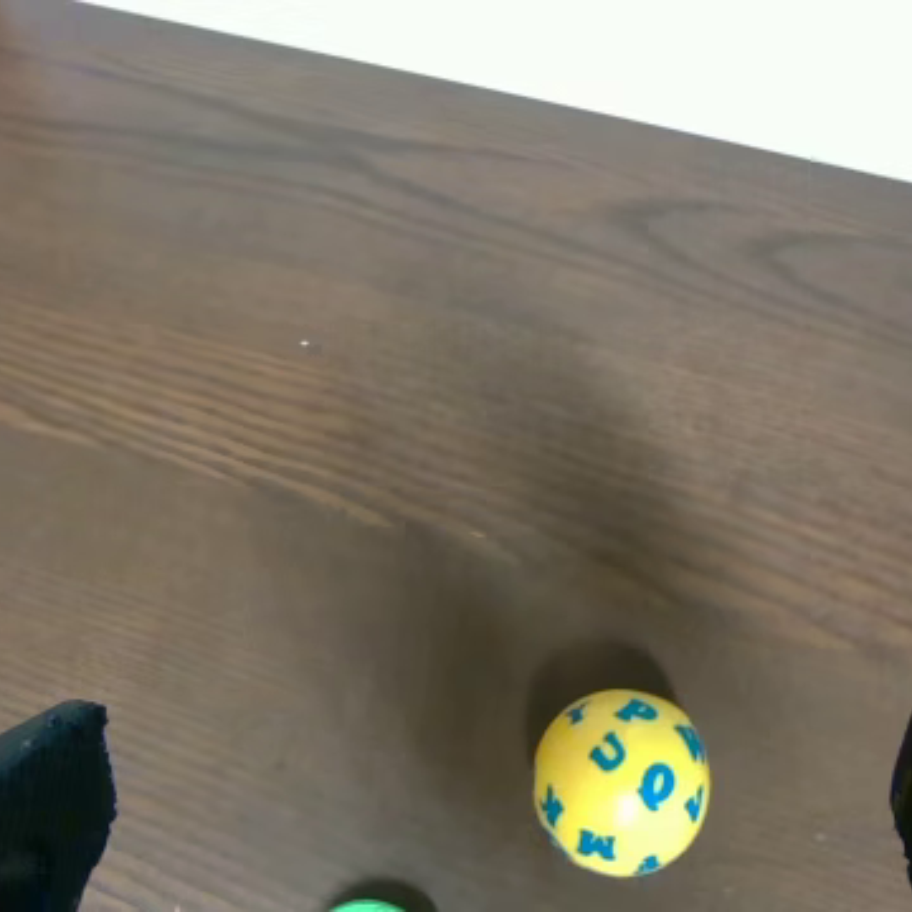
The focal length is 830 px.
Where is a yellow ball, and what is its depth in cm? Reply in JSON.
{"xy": [624, 773], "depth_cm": 28.1}
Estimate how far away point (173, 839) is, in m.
0.32
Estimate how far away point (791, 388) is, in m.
0.45
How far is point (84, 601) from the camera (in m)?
0.37
